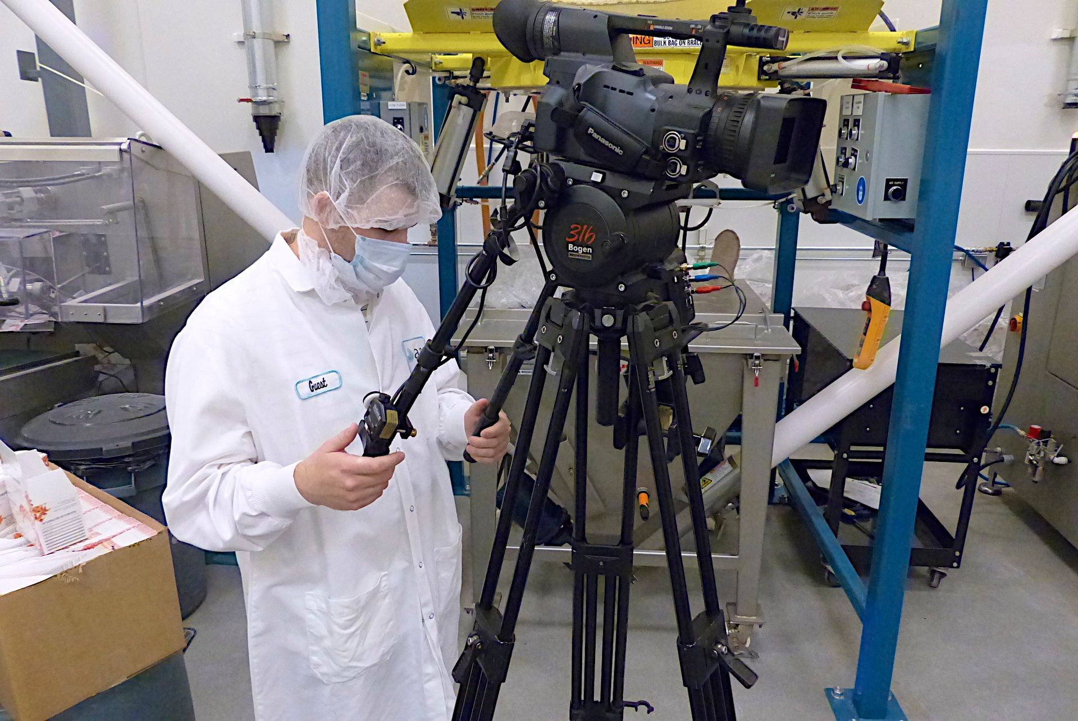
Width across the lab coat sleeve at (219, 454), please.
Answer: 0.19 m
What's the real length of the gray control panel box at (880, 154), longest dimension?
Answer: 0.26 m
